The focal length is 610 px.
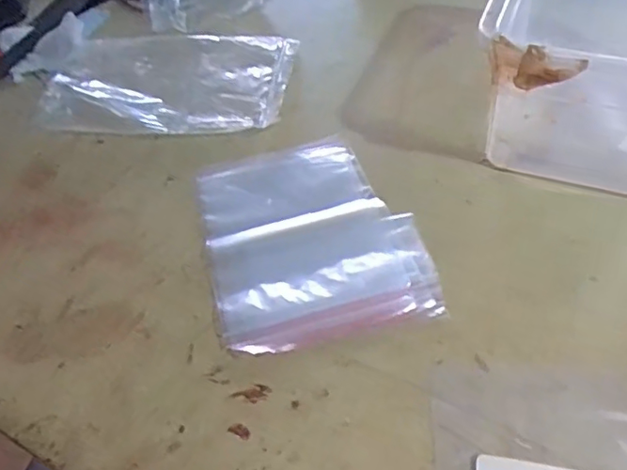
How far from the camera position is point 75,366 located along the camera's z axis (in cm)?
41.8

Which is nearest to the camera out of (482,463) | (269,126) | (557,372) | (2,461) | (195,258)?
(482,463)

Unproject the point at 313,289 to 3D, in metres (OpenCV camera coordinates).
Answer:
(0.000, 0.038, 0.431)

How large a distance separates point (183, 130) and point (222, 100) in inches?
2.06

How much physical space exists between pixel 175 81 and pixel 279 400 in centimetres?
39.4

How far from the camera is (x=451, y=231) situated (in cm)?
46.3

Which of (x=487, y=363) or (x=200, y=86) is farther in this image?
(x=200, y=86)

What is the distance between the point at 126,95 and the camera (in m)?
0.612

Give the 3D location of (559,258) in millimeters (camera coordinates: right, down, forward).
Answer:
(181, 17, 445)

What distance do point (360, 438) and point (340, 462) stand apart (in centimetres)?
1.9

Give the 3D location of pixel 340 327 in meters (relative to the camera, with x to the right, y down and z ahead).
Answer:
(0.019, 0.063, 0.414)

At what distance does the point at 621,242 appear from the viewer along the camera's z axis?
1.461 ft

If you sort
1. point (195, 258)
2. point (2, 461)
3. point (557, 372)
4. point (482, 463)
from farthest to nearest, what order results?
point (2, 461)
point (195, 258)
point (557, 372)
point (482, 463)

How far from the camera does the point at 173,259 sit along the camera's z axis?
0.472m

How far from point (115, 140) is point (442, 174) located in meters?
0.312

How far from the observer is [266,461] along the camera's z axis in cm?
36.4

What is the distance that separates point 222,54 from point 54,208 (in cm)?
24.8

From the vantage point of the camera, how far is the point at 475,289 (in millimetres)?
429

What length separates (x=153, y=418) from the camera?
38.4 cm

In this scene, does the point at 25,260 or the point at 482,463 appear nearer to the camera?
the point at 482,463

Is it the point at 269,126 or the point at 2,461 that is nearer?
the point at 269,126

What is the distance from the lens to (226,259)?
451 millimetres

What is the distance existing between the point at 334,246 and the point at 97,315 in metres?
0.182
